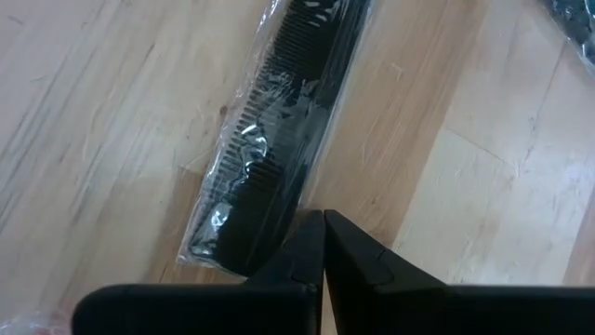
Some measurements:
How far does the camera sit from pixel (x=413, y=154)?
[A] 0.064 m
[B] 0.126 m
[B]
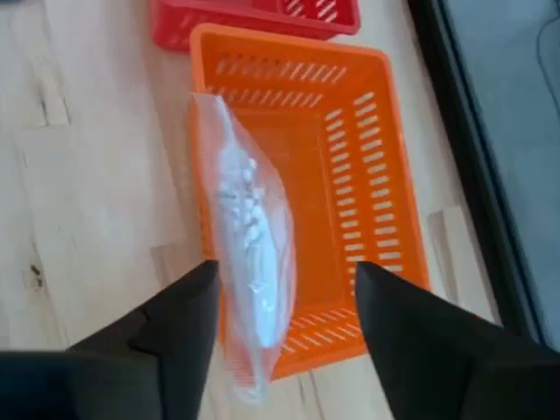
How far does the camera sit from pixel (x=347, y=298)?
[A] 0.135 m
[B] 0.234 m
[B]
